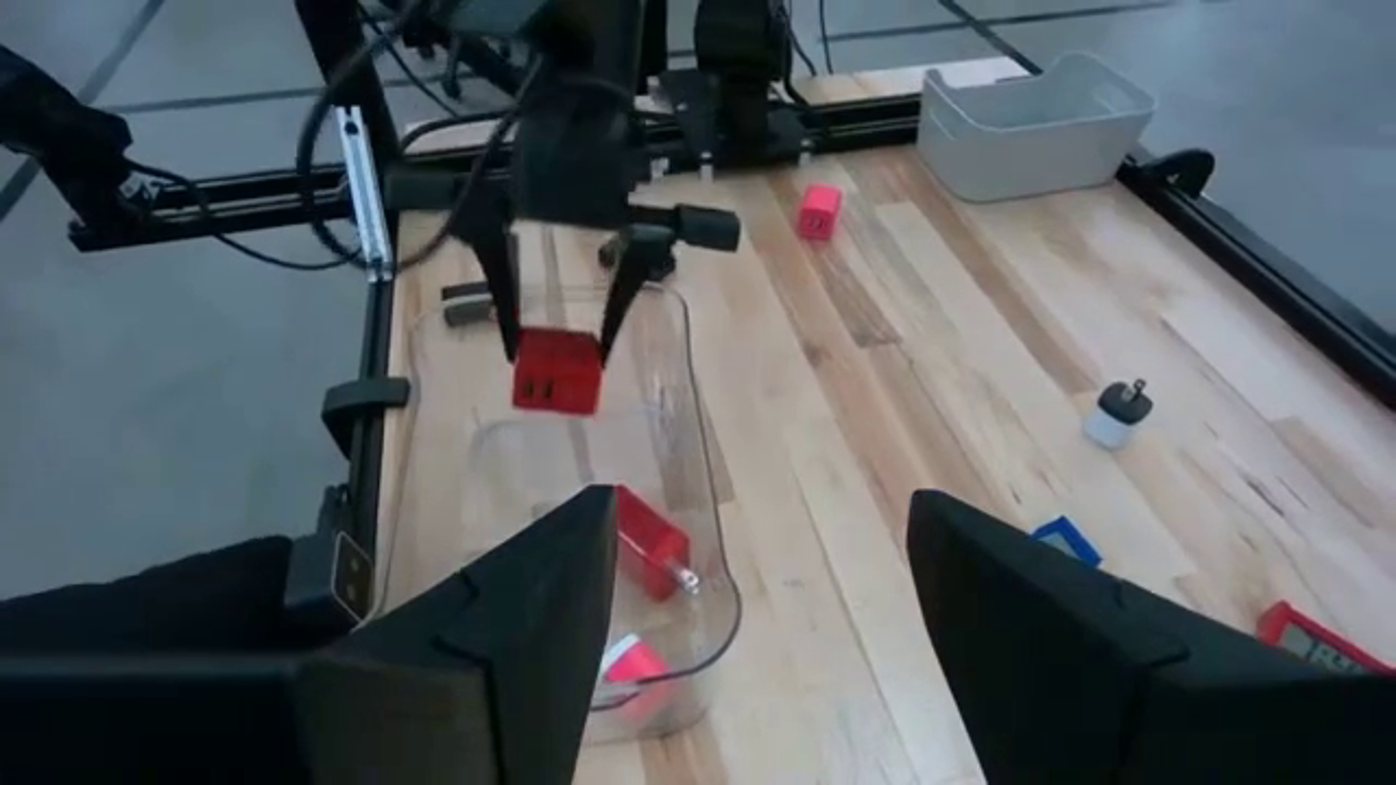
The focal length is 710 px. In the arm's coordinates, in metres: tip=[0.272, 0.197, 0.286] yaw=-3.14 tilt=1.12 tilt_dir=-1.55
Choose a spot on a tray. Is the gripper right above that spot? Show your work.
Tray: at (681, 415)
Where the gripper would land: below the image
Gap right in the image ≈ -0.032 m
Gap up in the image ≈ 0.286 m
Image right, in the arm's axes = (cos(yaw), sin(yaw)) = (cos(-3.14), sin(-3.14)) = (-1.000, -0.002)
Image up, in the arm's axes = (-sin(yaw), cos(yaw)) = (0.002, -1.000)
Move = gap right × image right + gap up × image up = -0.032 × (-1.000, -0.002) + 0.286 × (0.002, -1.000) = (0.033, -0.286) m
Target = tip + move = (0.272, 0.197) + (0.033, -0.286) = (0.305, -0.089) m
Length of the move = √(0.033² + (-0.286)²) = 0.288 m
Lined up (within 0.02 m)? 0.288 ≥ 0.02, so no
